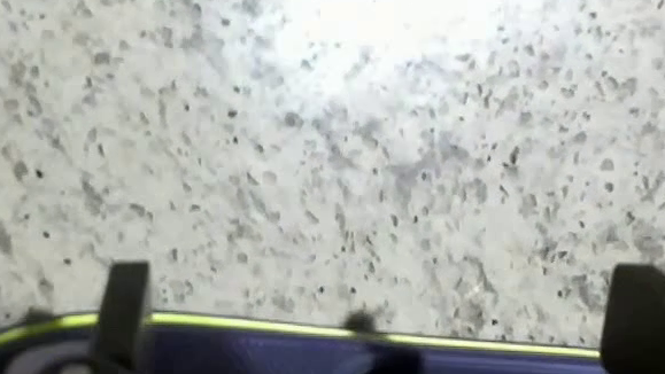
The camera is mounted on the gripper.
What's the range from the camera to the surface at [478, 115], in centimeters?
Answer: 26.9 centimeters.
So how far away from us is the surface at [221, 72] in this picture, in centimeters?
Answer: 25.2 centimeters.
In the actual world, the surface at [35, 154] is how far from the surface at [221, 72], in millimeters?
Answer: 61 millimeters.
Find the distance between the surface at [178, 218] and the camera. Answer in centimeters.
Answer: 25.2 centimeters.
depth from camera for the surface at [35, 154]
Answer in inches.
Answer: 9.6 inches.
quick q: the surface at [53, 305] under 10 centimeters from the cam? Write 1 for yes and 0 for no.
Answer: 0
